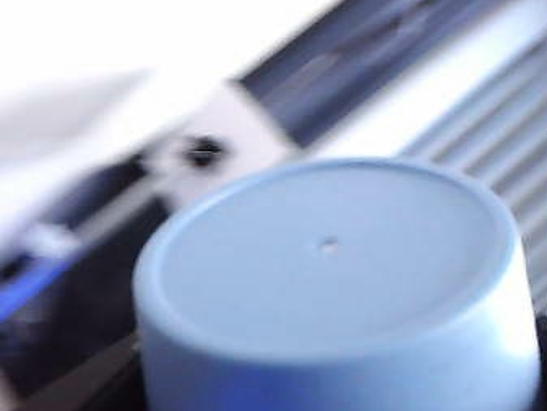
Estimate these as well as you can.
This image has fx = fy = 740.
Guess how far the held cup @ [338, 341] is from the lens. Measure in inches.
approximately 3.5 inches
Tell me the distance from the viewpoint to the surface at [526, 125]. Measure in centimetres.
approximately 246.4 centimetres
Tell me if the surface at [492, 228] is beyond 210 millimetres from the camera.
no
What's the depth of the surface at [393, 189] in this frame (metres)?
approximately 0.114 metres
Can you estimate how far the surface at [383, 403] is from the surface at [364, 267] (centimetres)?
approximately 1.9 centimetres
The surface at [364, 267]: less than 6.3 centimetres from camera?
no
